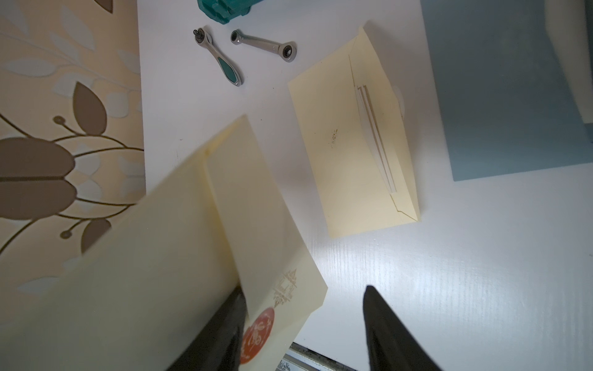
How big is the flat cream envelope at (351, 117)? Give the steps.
True size ≈ 21.9 cm
Endpoints: (334, 52), (381, 228)
Size in pixels = √((381 - 334)² + (228 - 52)²) = 182 px
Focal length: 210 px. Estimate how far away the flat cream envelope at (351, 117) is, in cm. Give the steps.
Distance = focal length × true size / size in pixels = 210 × 21.9 / 182 = 25.3 cm
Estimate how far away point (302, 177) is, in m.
0.303
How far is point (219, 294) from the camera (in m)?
0.088
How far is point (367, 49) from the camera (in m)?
0.253
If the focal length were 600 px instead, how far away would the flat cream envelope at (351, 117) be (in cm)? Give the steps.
Distance = focal length × true size / size in pixels = 600 × 21.9 / 182 = 72.2 cm
